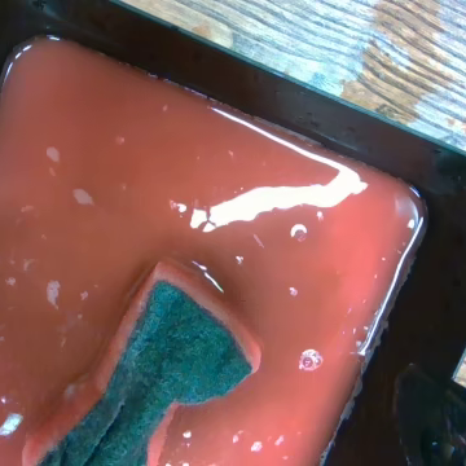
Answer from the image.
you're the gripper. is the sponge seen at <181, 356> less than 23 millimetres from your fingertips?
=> No
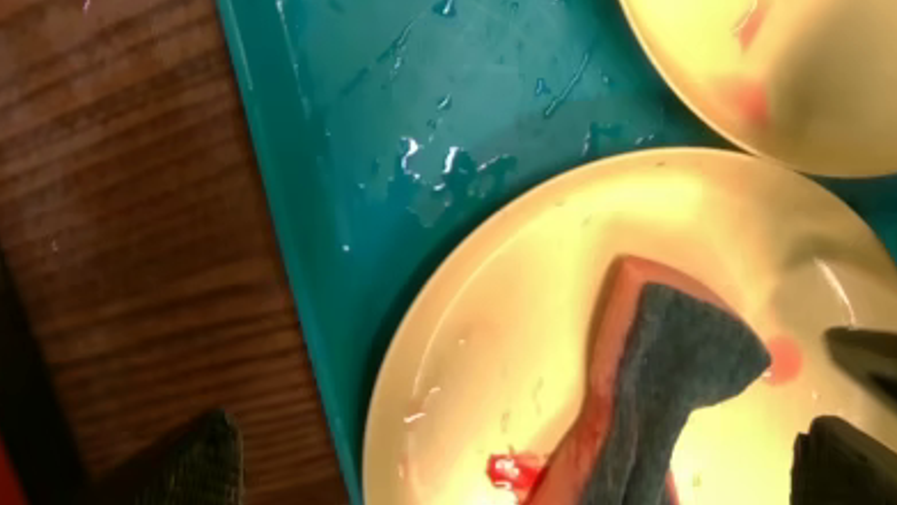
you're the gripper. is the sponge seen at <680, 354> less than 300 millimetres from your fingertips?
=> Yes
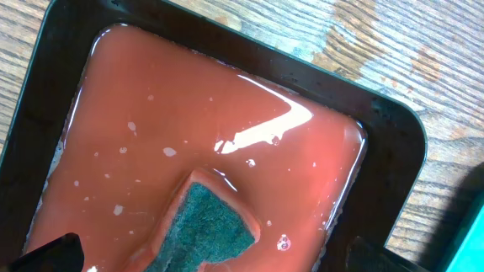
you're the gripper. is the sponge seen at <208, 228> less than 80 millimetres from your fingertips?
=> Yes
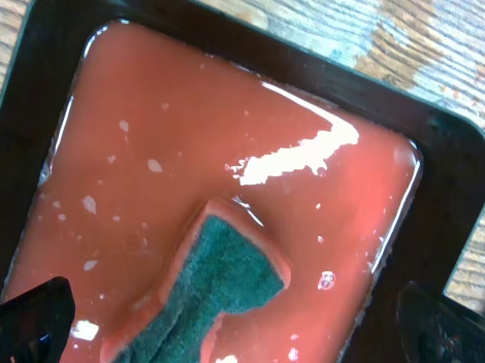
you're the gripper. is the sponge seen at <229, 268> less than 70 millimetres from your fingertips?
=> Yes
